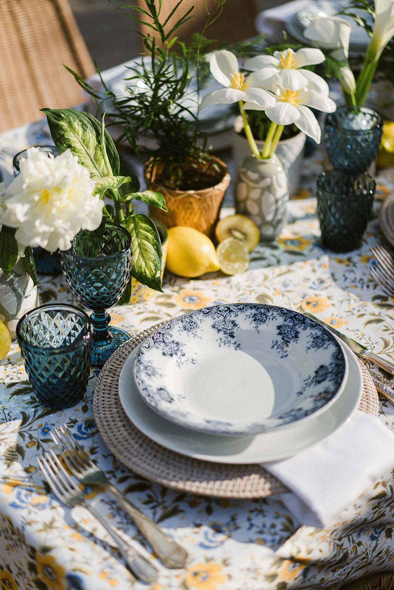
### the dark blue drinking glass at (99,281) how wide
74 millimeters.

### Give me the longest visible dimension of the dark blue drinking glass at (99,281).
168 millimeters.

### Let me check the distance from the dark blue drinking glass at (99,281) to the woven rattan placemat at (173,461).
240 millimeters.

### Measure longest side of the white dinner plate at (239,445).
228 millimeters.

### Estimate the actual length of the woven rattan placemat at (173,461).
291 millimeters.

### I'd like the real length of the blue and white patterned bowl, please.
244 millimeters.

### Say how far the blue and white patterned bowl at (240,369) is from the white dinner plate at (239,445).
131 millimeters.

